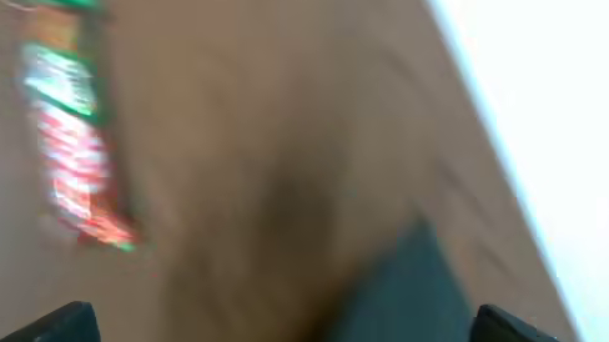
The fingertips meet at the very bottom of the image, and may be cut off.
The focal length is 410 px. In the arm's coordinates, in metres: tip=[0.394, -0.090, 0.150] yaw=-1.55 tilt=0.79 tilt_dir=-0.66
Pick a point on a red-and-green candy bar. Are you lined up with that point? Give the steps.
Red-and-green candy bar: pixel (66, 145)
Going straight down, the gripper lands at: (124, 270)
Gap right in the image ≈ -0.036 m
Gap up in the image ≈ 0.064 m
Image right, in the arm's axes = (cos(yaw), sin(yaw)) = (cos(-1.55), sin(-1.55)) = (0.021, -1.000)
Image up, in the arm's axes = (-sin(yaw), cos(yaw)) = (1.000, 0.021)
Move = gap right × image right + gap up × image up = -0.036 × (0.021, -1.000) + 0.064 × (1.000, 0.021) = (0.063, 0.037) m
Goal = tip + move = (0.394, -0.090) + (0.063, 0.037) = (0.457, -0.053) m
Length of the move = √(0.063² + 0.037²) = 0.073 m
Lined up (within 0.02 m)? 0.073 ≥ 0.02, so no
